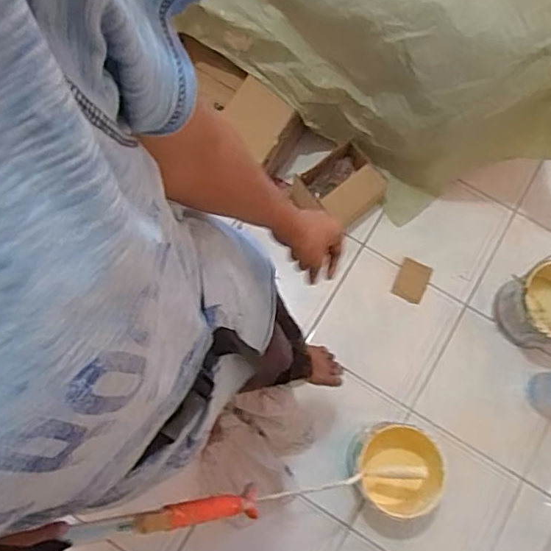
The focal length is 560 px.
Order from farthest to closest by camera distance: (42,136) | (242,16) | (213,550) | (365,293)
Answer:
(365,293) → (213,550) → (242,16) → (42,136)

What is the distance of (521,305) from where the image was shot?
130.9 cm

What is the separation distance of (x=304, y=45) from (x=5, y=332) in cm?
118.1

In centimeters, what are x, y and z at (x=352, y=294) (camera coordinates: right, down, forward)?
(20.7, 4.9, 149.6)

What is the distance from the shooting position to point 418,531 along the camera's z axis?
1.331m

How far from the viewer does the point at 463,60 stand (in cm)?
108.4

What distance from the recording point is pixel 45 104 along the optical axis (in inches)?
6.92

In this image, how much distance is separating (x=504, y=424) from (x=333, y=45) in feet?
3.305

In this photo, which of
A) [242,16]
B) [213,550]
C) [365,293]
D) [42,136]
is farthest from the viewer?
[365,293]

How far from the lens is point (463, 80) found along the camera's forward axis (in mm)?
1115

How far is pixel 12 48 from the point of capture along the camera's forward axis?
163mm

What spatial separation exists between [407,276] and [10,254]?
4.452ft

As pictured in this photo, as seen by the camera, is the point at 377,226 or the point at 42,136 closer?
the point at 42,136

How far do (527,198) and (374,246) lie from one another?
45.9 cm

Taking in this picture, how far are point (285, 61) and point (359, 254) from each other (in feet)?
1.768

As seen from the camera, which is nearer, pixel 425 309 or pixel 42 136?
pixel 42 136

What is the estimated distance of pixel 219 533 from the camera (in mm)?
1352

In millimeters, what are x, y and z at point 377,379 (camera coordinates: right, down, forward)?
(262, 264, 1437)

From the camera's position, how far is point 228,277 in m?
0.526

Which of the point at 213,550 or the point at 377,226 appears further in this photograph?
the point at 377,226

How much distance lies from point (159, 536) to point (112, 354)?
4.172 ft

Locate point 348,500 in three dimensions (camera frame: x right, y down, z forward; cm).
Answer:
(17.6, 53.7, 135.9)

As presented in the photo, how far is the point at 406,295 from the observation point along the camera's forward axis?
1.471 metres
